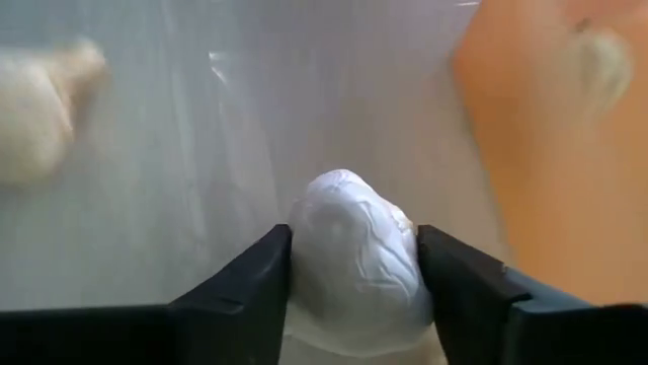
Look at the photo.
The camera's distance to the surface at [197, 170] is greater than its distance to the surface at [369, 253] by 53 mm.
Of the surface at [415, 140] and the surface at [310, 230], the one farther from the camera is the surface at [415, 140].
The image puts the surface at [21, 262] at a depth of 126 mm.
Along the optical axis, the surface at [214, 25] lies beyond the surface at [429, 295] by 66 mm.
